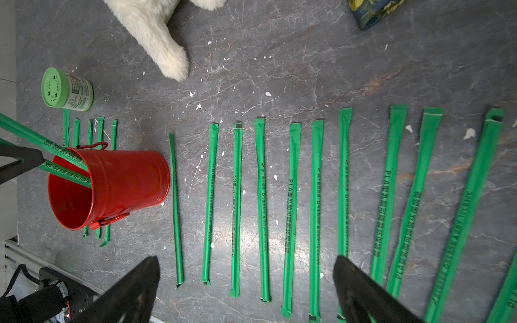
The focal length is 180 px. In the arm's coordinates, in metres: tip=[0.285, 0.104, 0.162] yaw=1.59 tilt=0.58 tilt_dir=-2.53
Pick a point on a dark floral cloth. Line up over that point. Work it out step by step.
Dark floral cloth: pixel (365, 16)
Where the gripper would land: (289, 204)
Error right in the picture ≈ 0.080 m
Error up in the picture ≈ 0.194 m
Picture right, in the arm's axes = (cos(yaw), sin(yaw)) = (cos(1.59), sin(1.59)) = (-0.019, 1.000)
Picture up, in the arm's axes = (-sin(yaw), cos(yaw)) = (-1.000, -0.019)
Move = error right · picture right + error up · picture up = 0.080 · (-0.019, 1.000) + 0.194 · (-1.000, -0.019) = (-0.196, 0.076) m
Goal = tip + move = (0.285, 0.104) + (-0.196, 0.076) = (0.089, 0.180) m
Length of the move = √((-0.196)² + 0.076²) = 0.210 m
Lined up before the move (within 0.02 m)? 0.210 ≥ 0.02, so no
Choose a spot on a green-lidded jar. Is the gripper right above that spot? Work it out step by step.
Green-lidded jar: pixel (67, 91)
Where the gripper would land: (289, 204)
Error right in the picture ≈ -0.394 m
Error up in the picture ≈ 0.171 m
Picture right, in the arm's axes = (cos(yaw), sin(yaw)) = (cos(1.59), sin(1.59)) = (-0.019, 1.000)
Picture up, in the arm's axes = (-sin(yaw), cos(yaw)) = (-1.000, -0.019)
Move = error right · picture right + error up · picture up = -0.394 · (-0.019, 1.000) + 0.171 · (-1.000, -0.019) = (-0.164, -0.397) m
Goal = tip + move = (0.285, 0.104) + (-0.164, -0.397) = (0.121, -0.293) m
Length of the move = √((-0.164)² + (-0.397)²) = 0.430 m
Lined up (within 0.02 m)? 0.430 ≥ 0.02, so no
